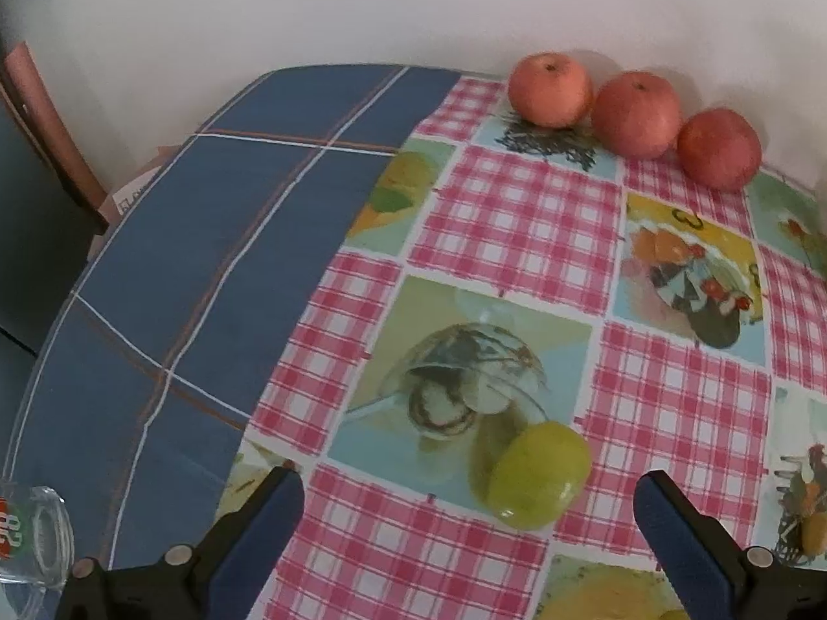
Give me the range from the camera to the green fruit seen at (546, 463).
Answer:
That's 6.0 in.
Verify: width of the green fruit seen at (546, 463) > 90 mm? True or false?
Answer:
False
